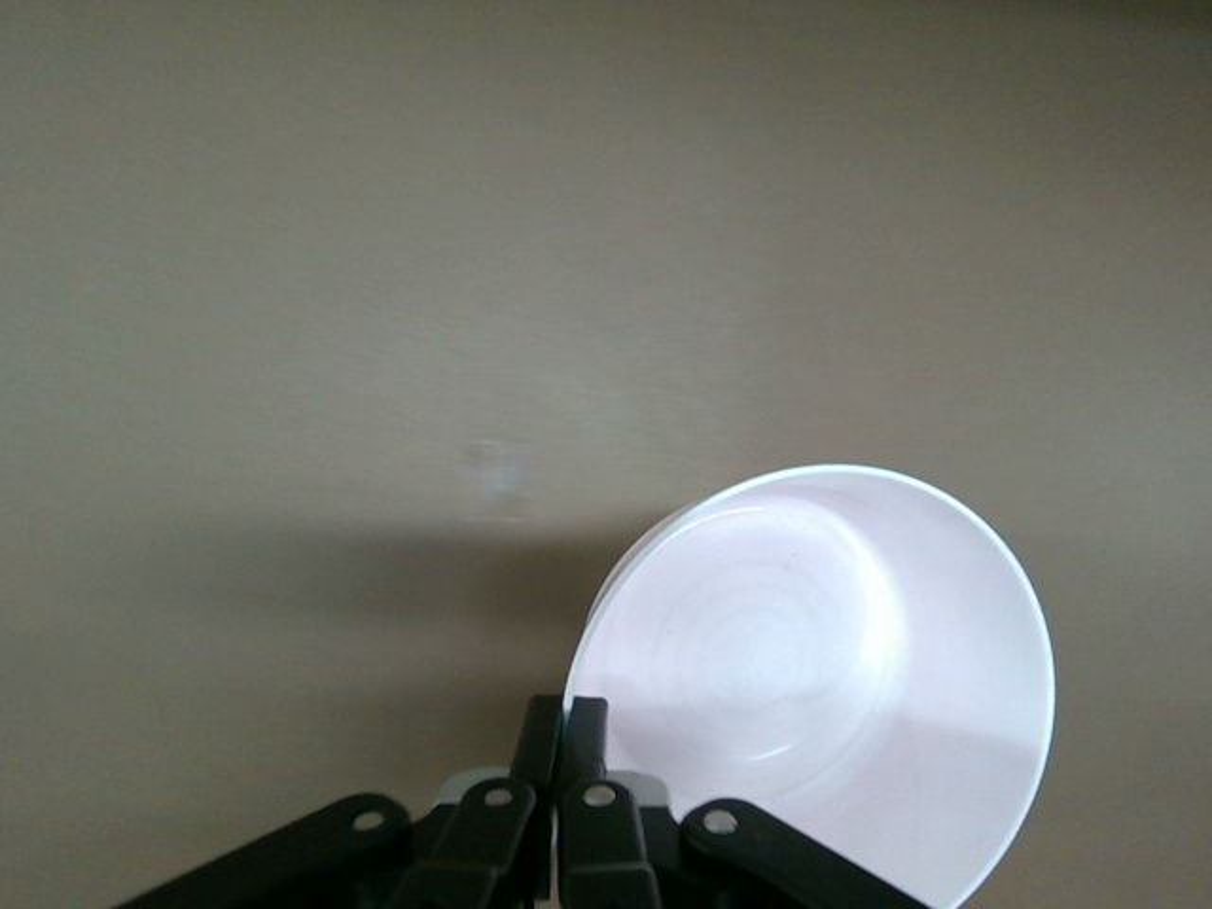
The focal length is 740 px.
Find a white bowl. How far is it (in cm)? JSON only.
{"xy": [819, 648], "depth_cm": 21.1}
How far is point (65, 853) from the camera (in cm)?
26.2
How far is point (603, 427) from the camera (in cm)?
28.0
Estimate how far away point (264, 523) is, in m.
0.268
